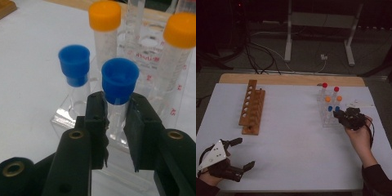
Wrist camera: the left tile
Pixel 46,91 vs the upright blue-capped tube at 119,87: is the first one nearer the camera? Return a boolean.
False
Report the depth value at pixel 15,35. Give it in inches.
12.1 in
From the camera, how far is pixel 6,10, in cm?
34.3 cm
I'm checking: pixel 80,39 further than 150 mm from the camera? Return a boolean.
True
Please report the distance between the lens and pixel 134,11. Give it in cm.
17.6 cm
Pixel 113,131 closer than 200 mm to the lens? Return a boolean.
True
